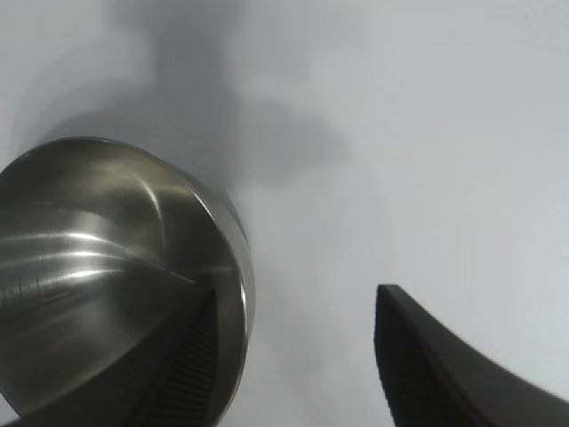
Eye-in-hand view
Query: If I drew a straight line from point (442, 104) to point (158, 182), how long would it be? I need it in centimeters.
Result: Just about 20.5 centimeters.
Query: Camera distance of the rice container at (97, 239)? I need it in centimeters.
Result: That's 34.0 centimeters.
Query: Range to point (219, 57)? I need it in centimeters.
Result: About 33.7 centimeters.
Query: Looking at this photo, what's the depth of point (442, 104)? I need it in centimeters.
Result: 30.6 centimeters or so.
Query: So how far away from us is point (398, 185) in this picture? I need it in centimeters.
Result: 31.3 centimeters or so.
